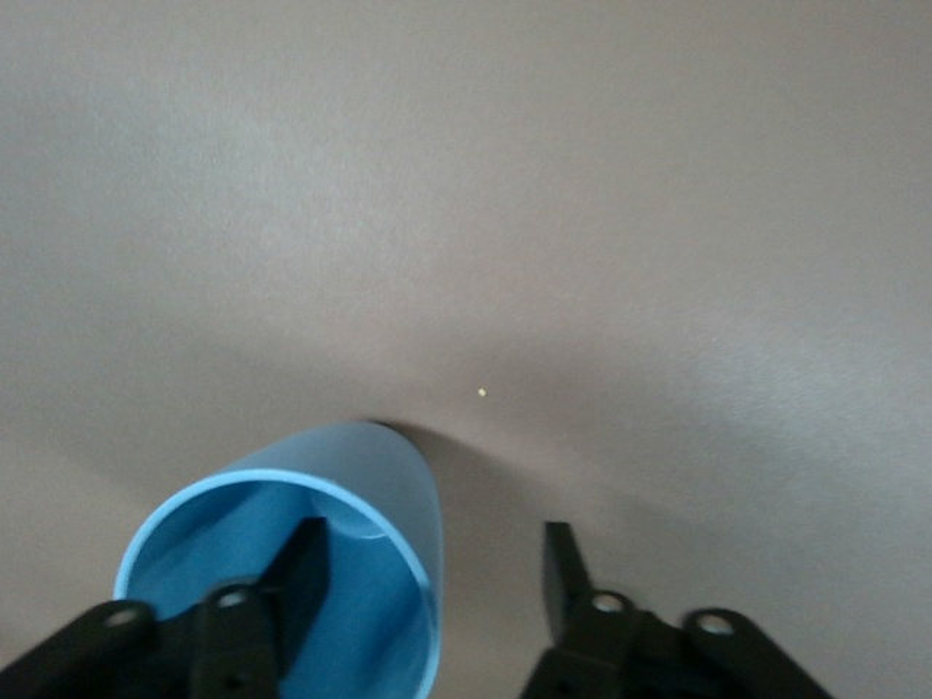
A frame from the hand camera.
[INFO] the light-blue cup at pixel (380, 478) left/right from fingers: Left 1.3 centimeters.
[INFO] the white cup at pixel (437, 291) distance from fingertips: Not in the image.
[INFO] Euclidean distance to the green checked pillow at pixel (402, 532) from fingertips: Not in view.
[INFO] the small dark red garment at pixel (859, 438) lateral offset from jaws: Not in this picture.
